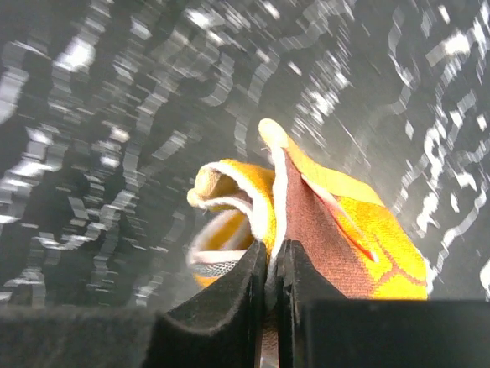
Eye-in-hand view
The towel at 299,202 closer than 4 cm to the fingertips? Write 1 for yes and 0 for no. 1
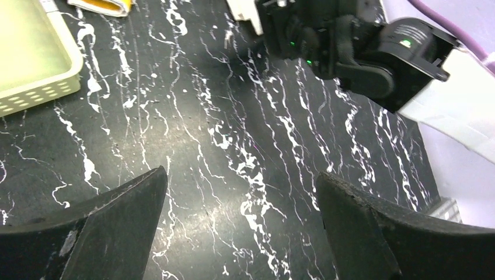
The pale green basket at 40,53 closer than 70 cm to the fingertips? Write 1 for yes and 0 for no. 1
